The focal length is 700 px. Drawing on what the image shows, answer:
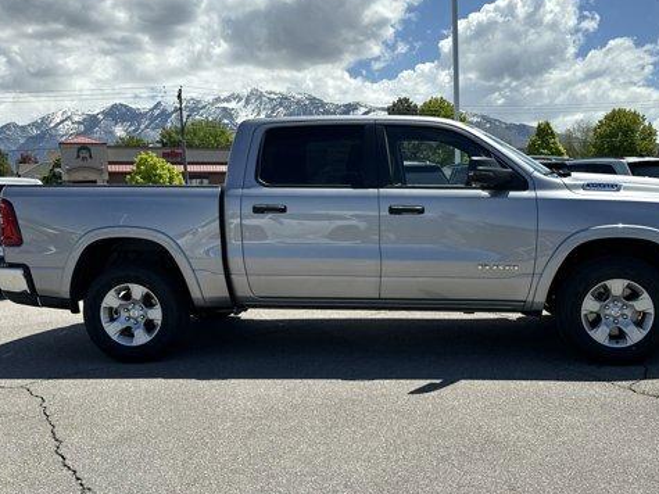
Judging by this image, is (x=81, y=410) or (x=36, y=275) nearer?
(x=81, y=410)

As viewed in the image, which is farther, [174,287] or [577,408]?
[174,287]

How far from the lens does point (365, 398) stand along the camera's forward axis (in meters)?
4.80

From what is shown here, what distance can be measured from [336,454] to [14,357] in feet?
12.1

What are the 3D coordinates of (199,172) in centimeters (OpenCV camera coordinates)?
(-1343, -768, 7354)

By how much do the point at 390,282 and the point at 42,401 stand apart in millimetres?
2656

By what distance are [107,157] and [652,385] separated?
72400 millimetres

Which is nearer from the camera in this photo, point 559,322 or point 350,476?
point 350,476

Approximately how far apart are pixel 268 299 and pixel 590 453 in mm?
2931

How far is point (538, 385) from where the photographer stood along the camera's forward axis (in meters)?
4.99

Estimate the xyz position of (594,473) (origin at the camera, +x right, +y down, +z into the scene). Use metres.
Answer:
(1.34, 1.15, 3.49)

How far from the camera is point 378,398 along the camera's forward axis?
15.7 feet

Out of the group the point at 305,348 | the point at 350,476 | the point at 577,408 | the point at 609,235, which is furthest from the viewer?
the point at 305,348

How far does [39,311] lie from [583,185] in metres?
6.45

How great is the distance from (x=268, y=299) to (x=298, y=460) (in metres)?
2.21

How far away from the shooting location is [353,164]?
5.71 metres

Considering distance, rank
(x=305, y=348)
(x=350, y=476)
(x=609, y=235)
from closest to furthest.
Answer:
(x=350, y=476)
(x=609, y=235)
(x=305, y=348)

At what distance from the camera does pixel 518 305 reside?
551 cm

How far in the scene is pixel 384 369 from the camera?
5.51 metres

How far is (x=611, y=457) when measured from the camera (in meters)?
3.69

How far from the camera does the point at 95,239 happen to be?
586cm

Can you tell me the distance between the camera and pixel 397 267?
553 centimetres

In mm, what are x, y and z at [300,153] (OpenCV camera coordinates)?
(-237, -772, 5816)
